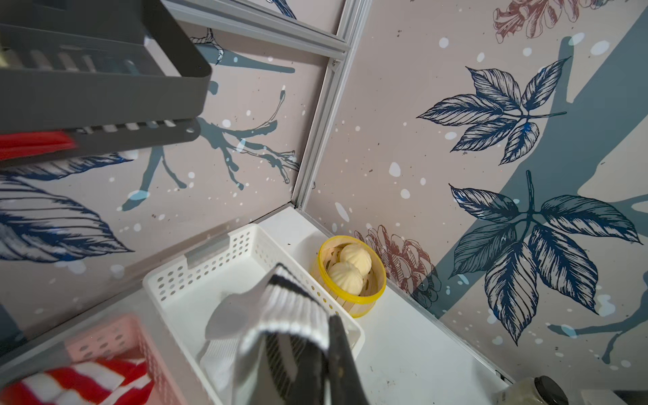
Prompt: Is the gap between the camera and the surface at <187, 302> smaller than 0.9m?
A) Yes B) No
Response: A) Yes

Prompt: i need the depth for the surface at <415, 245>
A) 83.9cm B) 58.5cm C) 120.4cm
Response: B) 58.5cm

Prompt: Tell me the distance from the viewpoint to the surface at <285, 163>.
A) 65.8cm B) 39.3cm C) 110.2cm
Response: A) 65.8cm

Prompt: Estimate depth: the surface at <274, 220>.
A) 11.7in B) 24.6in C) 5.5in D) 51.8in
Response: B) 24.6in

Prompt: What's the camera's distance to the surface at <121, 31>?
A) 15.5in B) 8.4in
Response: B) 8.4in

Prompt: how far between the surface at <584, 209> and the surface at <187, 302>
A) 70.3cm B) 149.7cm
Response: A) 70.3cm

